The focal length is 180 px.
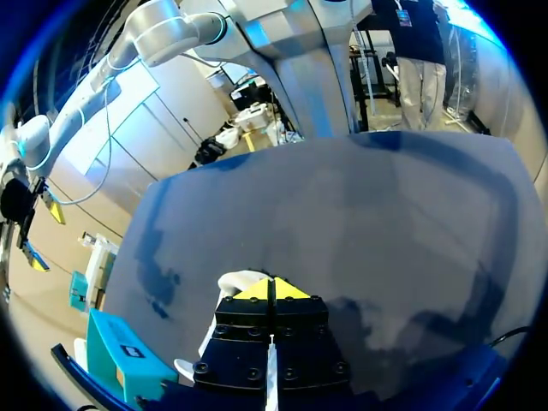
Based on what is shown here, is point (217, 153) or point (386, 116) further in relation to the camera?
point (217, 153)

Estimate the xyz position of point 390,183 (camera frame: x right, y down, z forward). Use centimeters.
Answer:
(23.1, -5.2, 29.9)

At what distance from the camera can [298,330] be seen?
67mm

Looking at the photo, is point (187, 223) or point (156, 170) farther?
point (156, 170)

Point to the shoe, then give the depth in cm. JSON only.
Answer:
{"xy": [238, 281], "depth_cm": 18.1}

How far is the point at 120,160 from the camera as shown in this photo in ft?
4.57

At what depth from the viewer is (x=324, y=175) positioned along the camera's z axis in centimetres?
37.7

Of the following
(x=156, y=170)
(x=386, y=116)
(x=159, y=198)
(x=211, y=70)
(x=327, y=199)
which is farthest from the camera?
(x=211, y=70)

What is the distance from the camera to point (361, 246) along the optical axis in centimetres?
26.5

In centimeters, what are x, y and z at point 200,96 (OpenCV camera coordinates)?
(-105.8, -167.8, 214.3)

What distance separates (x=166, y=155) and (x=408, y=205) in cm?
236.5

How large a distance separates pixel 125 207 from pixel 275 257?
2028 millimetres

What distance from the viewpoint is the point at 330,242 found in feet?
0.96

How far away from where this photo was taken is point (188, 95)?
1979mm

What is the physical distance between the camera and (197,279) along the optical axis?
361mm

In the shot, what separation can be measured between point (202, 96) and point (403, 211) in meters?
2.86

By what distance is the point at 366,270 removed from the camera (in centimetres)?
24.1

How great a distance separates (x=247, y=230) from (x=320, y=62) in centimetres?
62.9
